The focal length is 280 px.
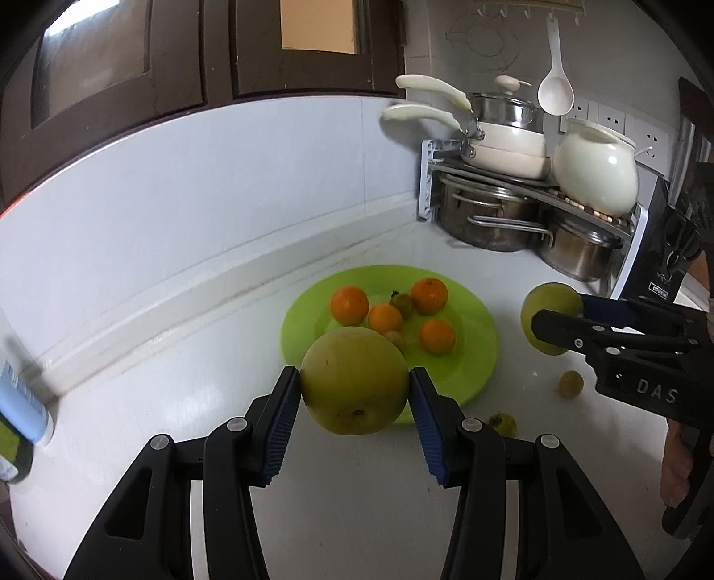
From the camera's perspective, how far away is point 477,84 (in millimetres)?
378

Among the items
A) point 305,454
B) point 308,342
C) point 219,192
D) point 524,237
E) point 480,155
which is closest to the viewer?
point 305,454

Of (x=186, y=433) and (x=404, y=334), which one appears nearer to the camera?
(x=186, y=433)

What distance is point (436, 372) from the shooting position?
23.6cm

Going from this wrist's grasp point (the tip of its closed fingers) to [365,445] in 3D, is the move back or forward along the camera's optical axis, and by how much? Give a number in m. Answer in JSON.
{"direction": "forward", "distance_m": 0.062}

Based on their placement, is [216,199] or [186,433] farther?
[216,199]

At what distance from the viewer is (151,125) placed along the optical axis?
0.22 metres

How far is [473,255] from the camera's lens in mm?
417

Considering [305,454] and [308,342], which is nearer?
[305,454]

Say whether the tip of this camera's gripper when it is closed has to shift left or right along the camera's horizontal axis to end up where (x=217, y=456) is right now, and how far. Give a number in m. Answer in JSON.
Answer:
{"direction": "left", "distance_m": 0.036}

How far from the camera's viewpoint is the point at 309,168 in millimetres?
349

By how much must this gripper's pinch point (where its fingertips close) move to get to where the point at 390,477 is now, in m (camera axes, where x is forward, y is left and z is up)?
(0.040, -0.027, -0.092)

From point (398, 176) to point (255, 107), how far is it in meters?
0.29

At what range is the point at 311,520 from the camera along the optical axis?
14.5 centimetres

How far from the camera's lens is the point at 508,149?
33.4 cm

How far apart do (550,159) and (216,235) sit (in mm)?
538

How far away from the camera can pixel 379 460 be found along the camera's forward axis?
0.598ft

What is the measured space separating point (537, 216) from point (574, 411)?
352mm

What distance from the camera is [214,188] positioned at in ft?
0.91

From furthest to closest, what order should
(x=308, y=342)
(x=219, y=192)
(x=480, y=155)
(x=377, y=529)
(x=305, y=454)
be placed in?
(x=480, y=155) → (x=219, y=192) → (x=308, y=342) → (x=305, y=454) → (x=377, y=529)

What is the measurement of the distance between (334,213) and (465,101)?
0.29m

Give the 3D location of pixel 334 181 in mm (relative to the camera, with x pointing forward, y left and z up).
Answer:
(388, 30, 184)

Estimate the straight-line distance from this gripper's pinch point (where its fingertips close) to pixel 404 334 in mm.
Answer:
157

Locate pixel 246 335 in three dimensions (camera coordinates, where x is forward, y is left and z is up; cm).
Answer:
(29.5, 12.2, -3.6)

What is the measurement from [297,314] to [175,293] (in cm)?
16.5

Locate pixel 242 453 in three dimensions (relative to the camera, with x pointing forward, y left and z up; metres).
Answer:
(0.065, 0.032, -0.043)

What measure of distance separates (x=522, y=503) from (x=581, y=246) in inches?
17.52
